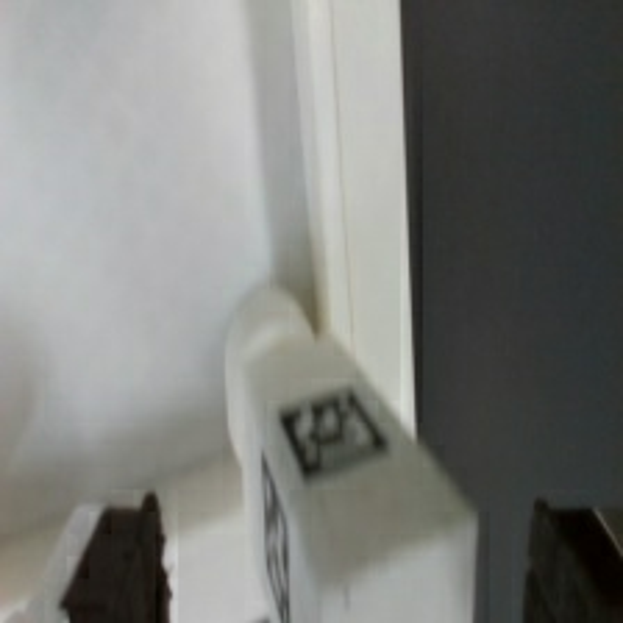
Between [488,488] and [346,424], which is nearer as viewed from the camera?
[346,424]

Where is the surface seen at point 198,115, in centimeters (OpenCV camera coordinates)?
(-3.9, -3.6, 14.7)

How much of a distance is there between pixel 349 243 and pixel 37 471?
0.117 metres

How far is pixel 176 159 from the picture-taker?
148 millimetres

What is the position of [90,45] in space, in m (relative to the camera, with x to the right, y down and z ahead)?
(-0.070, -0.045, 0.136)

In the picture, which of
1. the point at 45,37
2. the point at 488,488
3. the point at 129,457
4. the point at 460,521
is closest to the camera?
the point at 460,521

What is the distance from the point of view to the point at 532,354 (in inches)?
7.85

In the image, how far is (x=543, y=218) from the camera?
0.188 m

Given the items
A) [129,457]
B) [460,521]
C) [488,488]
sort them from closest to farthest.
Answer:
[460,521]
[129,457]
[488,488]

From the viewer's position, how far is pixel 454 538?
0.269 ft

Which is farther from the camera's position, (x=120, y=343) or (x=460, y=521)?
(x=120, y=343)

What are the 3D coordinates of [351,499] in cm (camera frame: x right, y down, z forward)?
(0.7, 2.2, 8.8)

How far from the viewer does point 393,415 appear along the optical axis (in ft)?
0.341

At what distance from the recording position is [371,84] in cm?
13.3

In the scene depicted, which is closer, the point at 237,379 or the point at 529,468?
the point at 237,379

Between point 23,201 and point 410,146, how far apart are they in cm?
13.3

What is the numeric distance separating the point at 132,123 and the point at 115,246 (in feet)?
0.078

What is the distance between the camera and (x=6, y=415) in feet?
0.487

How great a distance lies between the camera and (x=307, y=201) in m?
0.160

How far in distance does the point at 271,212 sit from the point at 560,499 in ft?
0.544

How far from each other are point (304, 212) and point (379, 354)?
40 mm

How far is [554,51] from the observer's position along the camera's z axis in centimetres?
17.6
